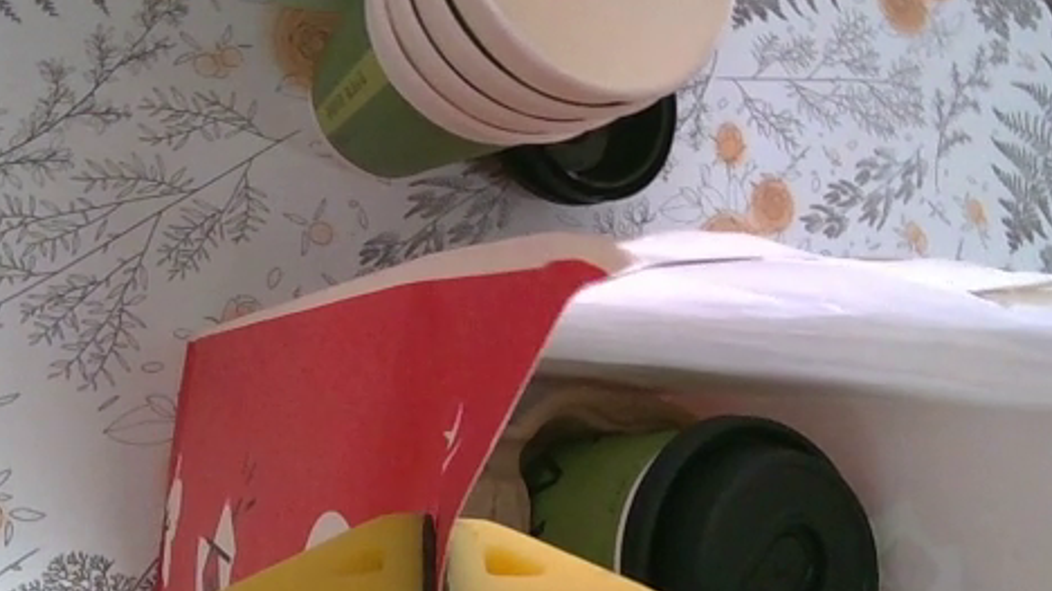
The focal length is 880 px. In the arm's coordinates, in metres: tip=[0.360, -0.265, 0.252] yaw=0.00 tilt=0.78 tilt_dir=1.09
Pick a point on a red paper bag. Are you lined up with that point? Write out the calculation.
Red paper bag: at (342, 423)
Where the gripper would land if it went straight down: (150, 481)
Error right in the picture ≈ 0.001 m
Error up in the picture ≈ 0.016 m
Picture right, in the arm's axes = (cos(yaw), sin(yaw)) = (cos(0.00), sin(0.00)) = (1.000, 0.000)
Picture up, in the arm's axes = (-sin(yaw), cos(yaw)) = (0.000, 1.000)
Move = error right * picture right + error up * picture up = 0.001 * (1.000, 0.000) + 0.016 * (0.000, 1.000) = (0.001, 0.016) m
New position = tip + move = (0.360, -0.265) + (0.001, 0.016) = (0.361, -0.249) m
Distance to move = sqrt(0.001^2 + 0.016^2) = 0.016 m
Lined up (within 0.02 m)? 0.016 < 0.02, so yes
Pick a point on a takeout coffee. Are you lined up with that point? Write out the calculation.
Takeout coffee: at (747, 544)
Where the gripper would land if it went straight down: (150, 481)
Error right in the picture ≈ 0.099 m
Error up in the picture ≈ -0.010 m
Picture right, in the arm's axes = (cos(yaw), sin(yaw)) = (cos(0.00), sin(0.00)) = (1.000, 0.000)
Picture up, in the arm's axes = (-sin(yaw), cos(yaw)) = (0.000, 1.000)
Move = error right * picture right + error up * picture up = 0.099 * (1.000, 0.000) + (-0.010) * (0.000, 1.000) = (0.099, -0.010) m
New position = tip + move = (0.360, -0.265) + (0.099, -0.010) = (0.459, -0.275) m
Distance to move = sqrt(0.099^2 + (-0.010)^2) = 0.100 m
Lined up (within 0.02 m)? 0.100 >= 0.02, so no
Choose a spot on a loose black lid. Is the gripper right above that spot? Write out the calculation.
Loose black lid: at (596, 151)
Where the gripper would land if it went straight down: (150, 481)
Error right in the picture ≈ 0.177 m
Error up in the picture ≈ 0.133 m
Picture right, in the arm's axes = (cos(yaw), sin(yaw)) = (cos(0.00), sin(0.00)) = (1.000, 0.000)
Picture up, in the arm's axes = (-sin(yaw), cos(yaw)) = (0.000, 1.000)
Move = error right * picture right + error up * picture up = 0.177 * (1.000, 0.000) + 0.133 * (0.000, 1.000) = (0.177, 0.133) m
New position = tip + move = (0.360, -0.265) + (0.177, 0.133) = (0.537, -0.132) m
Distance to move = sqrt(0.177^2 + 0.133^2) = 0.221 m
Lined up (within 0.02 m)? 0.221 >= 0.02, so no
